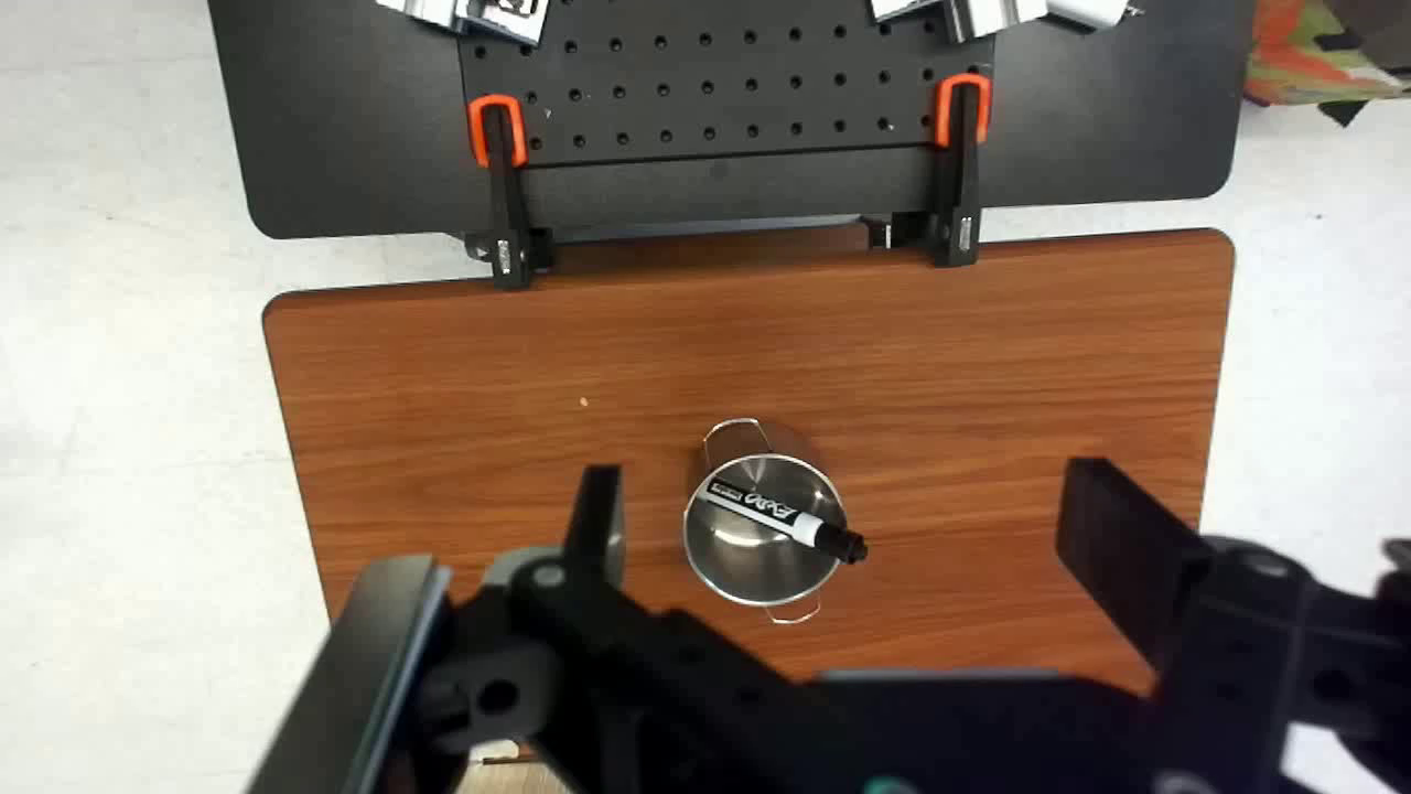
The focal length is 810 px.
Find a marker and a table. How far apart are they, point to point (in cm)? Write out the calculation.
Marker: pixel (785, 519), depth ≈ 48.6 cm
Table: pixel (1048, 330), depth ≈ 50.4 cm
Difference in the image plane ≈ 20.2 cm
Depth difference = 50.4 - 48.6 = 1.8 cm
Straight-line distance = √(difference in the image plane² + depth difference²) = √(20.2² + 1.8²) = 20.3 cm
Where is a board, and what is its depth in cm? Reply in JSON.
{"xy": [773, 105], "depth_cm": 47.0}
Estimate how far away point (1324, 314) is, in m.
1.317
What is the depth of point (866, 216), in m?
0.549
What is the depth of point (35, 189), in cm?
125.5
